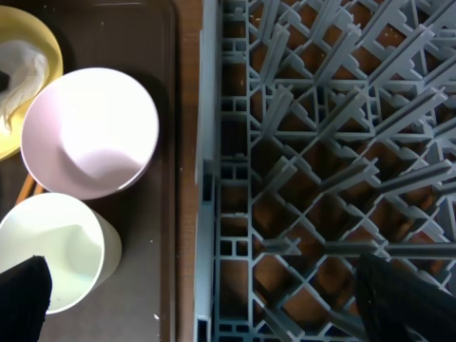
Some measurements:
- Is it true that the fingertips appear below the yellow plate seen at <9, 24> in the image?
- Yes.
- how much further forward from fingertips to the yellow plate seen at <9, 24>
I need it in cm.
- 29.3 cm more.
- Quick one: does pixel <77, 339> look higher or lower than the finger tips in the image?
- In the image, pixel <77, 339> appears lower than the finger tips.
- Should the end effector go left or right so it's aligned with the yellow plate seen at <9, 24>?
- The answer is left.
